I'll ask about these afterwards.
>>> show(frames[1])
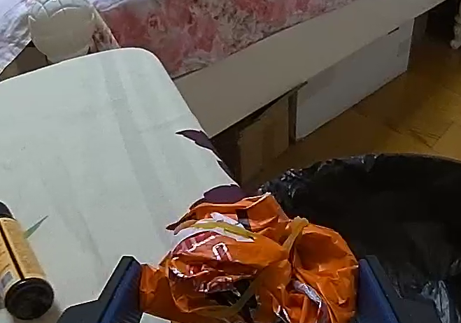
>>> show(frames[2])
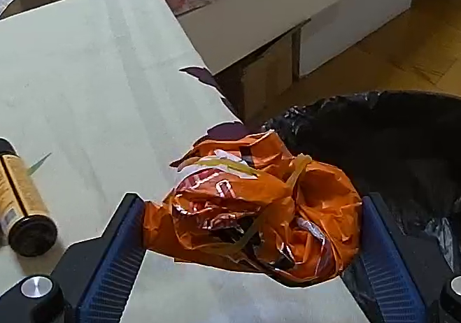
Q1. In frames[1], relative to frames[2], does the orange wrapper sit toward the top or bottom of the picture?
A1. bottom

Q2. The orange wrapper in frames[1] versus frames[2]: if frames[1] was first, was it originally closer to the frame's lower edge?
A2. yes

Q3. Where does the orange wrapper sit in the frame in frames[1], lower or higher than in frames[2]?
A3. lower

